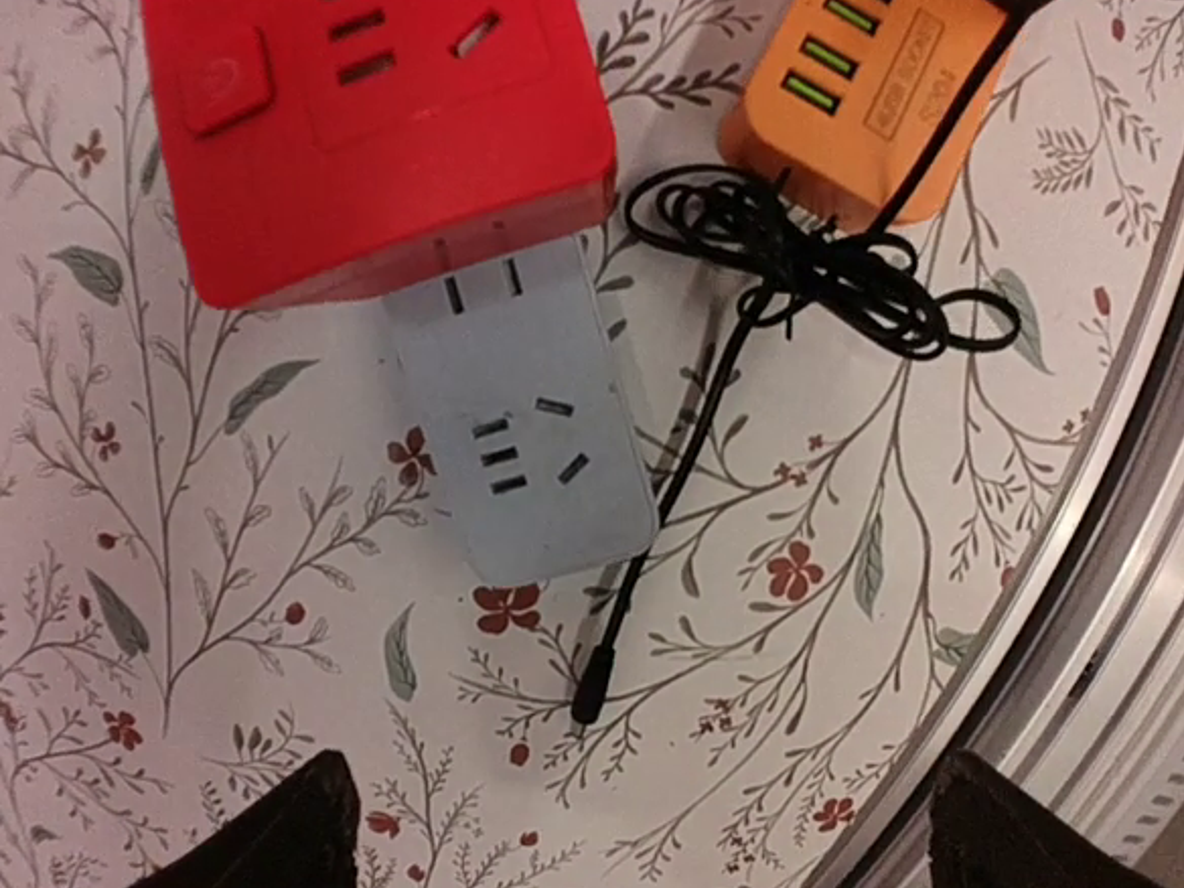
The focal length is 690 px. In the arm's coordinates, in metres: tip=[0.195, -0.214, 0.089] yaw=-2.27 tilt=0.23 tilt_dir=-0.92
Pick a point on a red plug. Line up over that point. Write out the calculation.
Red plug: pixel (376, 130)
Where the gripper would land: (629, 582)
Offset right in the picture ≈ -0.033 m
Offset up in the picture ≈ 0.094 m
Picture right, in the arm's axes = (cos(yaw), sin(yaw)) = (cos(-2.27), sin(-2.27)) = (-0.644, -0.765)
Picture up, in the arm's axes = (-sin(yaw), cos(yaw)) = (0.765, -0.644)
Move = offset right × picture right + offset up × picture up = -0.033 × (-0.644, -0.765) + 0.094 × (0.765, -0.644) = (0.093, -0.035) m
Goal = tip + move = (0.195, -0.214) + (0.093, -0.035) = (0.288, -0.249) m
Distance to move = √(0.093² + (-0.035)²) = 0.099 m
Lined up already (within 0.02 m)? 0.099 ≥ 0.02, so no
